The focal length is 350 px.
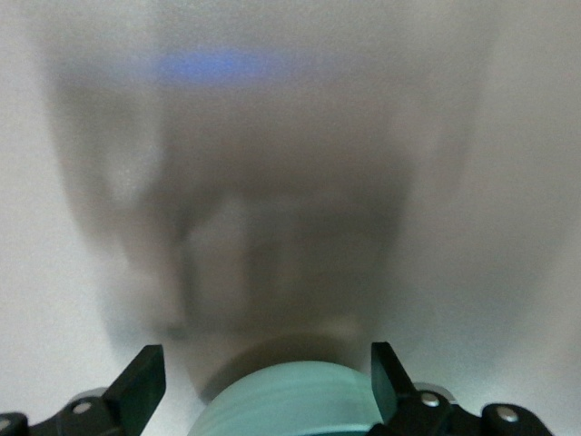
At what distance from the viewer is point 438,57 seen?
0.123 meters

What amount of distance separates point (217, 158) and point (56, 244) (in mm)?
73

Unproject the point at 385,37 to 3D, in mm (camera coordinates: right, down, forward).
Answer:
(31, -61, 117)

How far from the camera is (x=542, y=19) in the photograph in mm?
122

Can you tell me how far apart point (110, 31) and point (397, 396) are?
14.4 cm

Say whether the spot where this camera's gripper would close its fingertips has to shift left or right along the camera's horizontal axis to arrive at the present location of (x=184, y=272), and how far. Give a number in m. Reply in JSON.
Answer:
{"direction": "left", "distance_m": 0.036}

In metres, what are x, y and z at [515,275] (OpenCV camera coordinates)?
(0.118, 0.030, 0.185)

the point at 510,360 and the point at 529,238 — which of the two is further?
the point at 510,360

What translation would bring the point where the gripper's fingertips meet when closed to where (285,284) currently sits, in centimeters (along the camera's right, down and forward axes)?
(0.7, -2.9, 0.0)

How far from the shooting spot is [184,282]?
0.509ft

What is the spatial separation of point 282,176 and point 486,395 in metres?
0.218

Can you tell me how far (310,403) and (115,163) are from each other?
0.396ft

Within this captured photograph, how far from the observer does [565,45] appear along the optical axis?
128mm

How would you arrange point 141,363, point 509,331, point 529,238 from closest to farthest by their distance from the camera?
point 141,363 < point 529,238 < point 509,331

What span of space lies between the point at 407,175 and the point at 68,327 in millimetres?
164

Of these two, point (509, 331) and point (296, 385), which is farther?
point (509, 331)

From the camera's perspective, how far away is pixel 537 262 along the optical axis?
0.183m

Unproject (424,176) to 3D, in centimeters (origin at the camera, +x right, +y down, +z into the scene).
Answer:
(5.5, -1.8, 14.7)

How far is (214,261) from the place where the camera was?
152 millimetres

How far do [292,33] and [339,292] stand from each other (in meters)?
0.115

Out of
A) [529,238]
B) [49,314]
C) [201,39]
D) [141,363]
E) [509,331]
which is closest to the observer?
[201,39]

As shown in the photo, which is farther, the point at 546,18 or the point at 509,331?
the point at 509,331

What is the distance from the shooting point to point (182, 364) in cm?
18.1

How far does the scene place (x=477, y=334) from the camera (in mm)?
205

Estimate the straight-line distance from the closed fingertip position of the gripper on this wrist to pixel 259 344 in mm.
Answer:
20

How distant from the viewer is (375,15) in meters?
0.113

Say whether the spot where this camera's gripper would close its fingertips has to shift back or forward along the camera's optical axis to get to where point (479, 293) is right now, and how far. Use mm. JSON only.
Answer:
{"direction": "forward", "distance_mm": 25}
